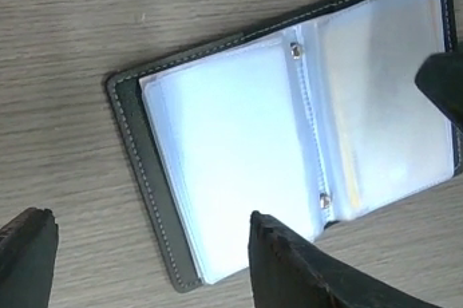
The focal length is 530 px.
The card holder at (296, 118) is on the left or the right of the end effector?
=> Right, that's it.
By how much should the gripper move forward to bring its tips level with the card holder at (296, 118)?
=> About 7.5 cm, forward only.
